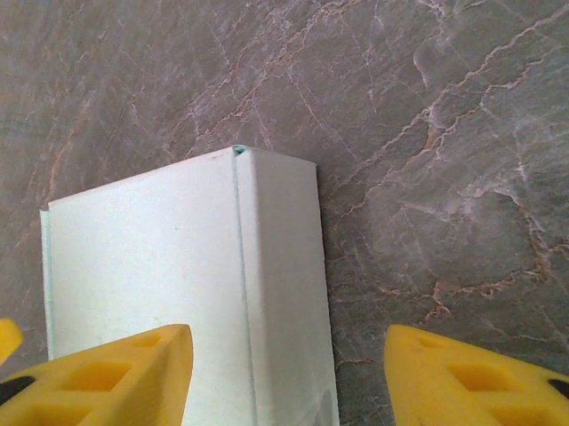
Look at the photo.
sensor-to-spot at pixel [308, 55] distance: 14.1 centimeters
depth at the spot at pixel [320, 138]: 13.7 centimeters
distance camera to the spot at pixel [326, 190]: 13.6 centimeters
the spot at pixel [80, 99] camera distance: 25.6 centimeters
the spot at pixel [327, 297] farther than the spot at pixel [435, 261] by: 2.3 centimeters
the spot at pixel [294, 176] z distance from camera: 12.0 centimeters
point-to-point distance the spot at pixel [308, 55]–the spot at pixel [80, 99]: 20.0 centimeters
